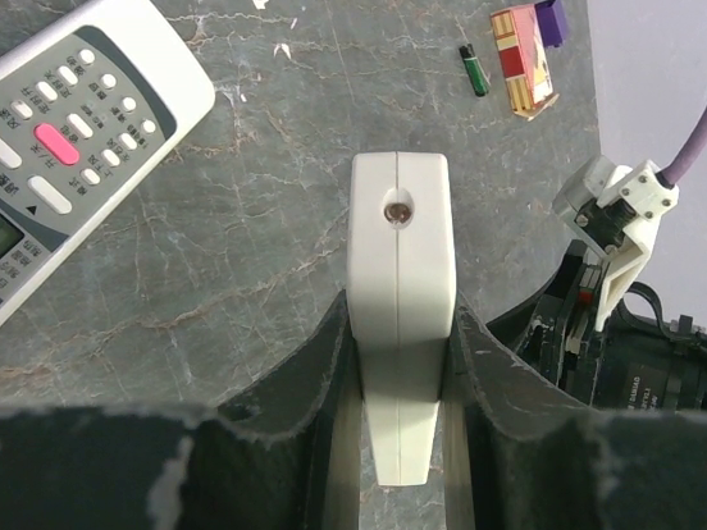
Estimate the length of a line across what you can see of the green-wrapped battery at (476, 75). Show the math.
Actual size ~ 4.3 cm
Edge pixels: (464, 45), (484, 95)
Size in pixels = sqrt((484 - 464)**2 + (95 - 45)**2) = 54 px
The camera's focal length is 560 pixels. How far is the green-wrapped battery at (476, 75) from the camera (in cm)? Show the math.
Depth = focal length * actual size / size in pixels = 560 * 4.3 / 54 = 44.6 cm
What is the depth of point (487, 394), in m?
0.082
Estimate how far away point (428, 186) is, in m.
0.111
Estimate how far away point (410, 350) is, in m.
0.116
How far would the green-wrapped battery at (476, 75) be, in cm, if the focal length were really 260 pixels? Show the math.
Depth = focal length * actual size / size in pixels = 260 * 4.3 / 54 = 20.7 cm
